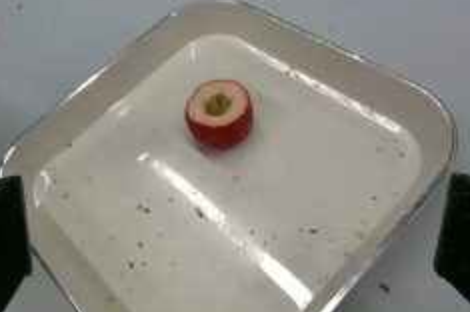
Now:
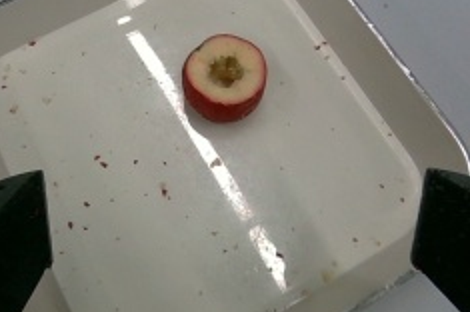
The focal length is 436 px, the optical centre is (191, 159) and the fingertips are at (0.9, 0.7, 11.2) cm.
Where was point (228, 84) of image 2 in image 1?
[222, 112]
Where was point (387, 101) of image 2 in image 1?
[354, 86]
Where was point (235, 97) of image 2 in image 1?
[229, 117]
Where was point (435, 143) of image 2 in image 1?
[405, 100]
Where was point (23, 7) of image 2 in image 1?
[54, 121]
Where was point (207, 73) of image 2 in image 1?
[203, 111]
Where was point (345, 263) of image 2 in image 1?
[372, 219]
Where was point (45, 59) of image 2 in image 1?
[81, 152]
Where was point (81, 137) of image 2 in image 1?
[122, 196]
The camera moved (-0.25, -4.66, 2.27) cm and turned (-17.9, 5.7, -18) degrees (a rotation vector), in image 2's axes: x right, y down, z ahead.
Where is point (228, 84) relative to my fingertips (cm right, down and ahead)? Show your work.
Match in image 1: (222, 112)
Lens distortion: small
Corrected for the turn = (222, 112) rotated by (17.9, -5.7, 18) degrees = (216, -26)
Shift in y = -26 − 84 = -110 px
Pixels from centre = -26 − 159 = -185 px
Depth = (focal length × move down − pixels from centre × move ahead) / shift = (436 × (-4.66) − (-185) × 2.27) / (-110) = (-2031.76 − (-419.95)) / (-110) = -1611.81 / (-110) = 14.7 cm
Right of the camera = (x − centre x) × depth / focal length = (228 − 191) × 14.7 / 436 = 1.2 cm
Down from the camera = (y − centre y) × depth / focal length = (84 − 159) × 14.7 / 436 = -2.5 cm
From the fingertips = (right, down, depth) − fingertips = (1.2, -2.5, 14.7) − (0.9, 0.7, 11.2) = (0.3, -3.2, 3.5) cm
Between the fingers? no
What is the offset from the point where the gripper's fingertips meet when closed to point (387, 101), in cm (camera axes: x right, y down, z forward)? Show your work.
Match in image 1: (354, 86)
Lens distortion: small
Corrected for the turn = (354, 86) rotated by (17.9, -5.7, 18) degrees = (355, -6)
Shift in y = -6 − 101 = -107 px
Pixels from centre = -6 − 159 = -165 px
Depth = (focal length × move down − pixels from centre × move ahead) / shift = (436 × (-4.66) − (-165) × 2.27) / (-107) = (-2031.76 − (-374.55)) / (-107) = -1657.21 / (-107) = 15.5 cm
Right of the camera = (x − centre x) × depth / focal length = (387 − 191) × 15.5 / 436 = 7.0 cm
Down from the camera = (y − centre y) × depth / focal length = (101 − 159) × 15.5 / 436 = -2.1 cm
From the fingertips = (right, down, depth) − fingertips = (7.0, -2.1, 15.5) − (0.9, 0.7, 11.2) = (6.1, -2.8, 4.3) cm
Between the fingers? no
